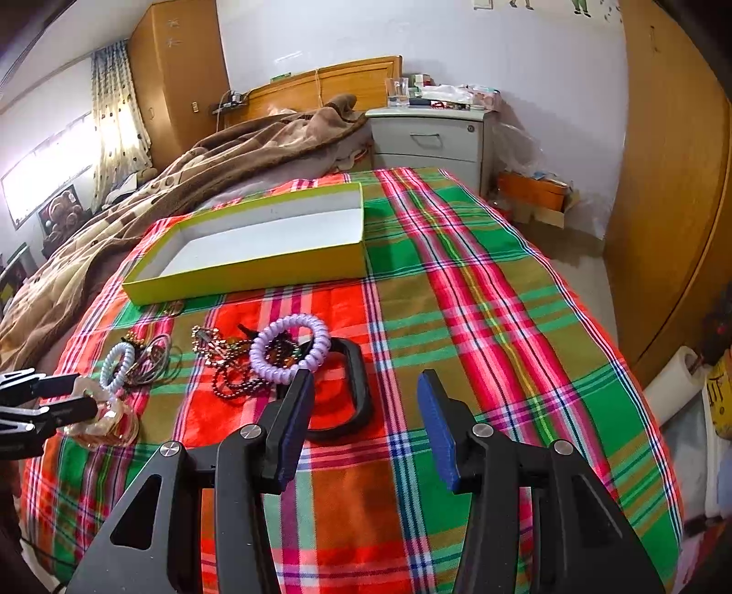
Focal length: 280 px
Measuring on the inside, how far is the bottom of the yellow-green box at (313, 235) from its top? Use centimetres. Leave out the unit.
2.9
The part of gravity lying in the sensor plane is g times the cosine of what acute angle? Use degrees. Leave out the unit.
42
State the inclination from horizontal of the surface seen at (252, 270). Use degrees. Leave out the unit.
89
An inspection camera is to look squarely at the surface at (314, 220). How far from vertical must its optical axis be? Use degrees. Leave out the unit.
1
